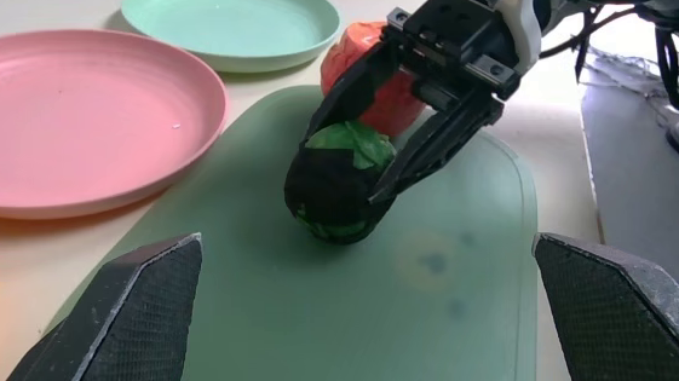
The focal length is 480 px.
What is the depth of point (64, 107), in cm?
32.0
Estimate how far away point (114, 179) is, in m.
0.277
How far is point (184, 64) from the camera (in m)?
0.351
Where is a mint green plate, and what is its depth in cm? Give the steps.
Position in the image: (246, 22)
Endpoints: (125, 17), (338, 26)
Size in the image = sqrt((338 - 125)^2 + (26 - 17)^2) = 213 px
Actual size ≈ 18.6 cm
Distance = focal length * actual size / size in the image = 480 * 18.6 / 213 = 41.9 cm
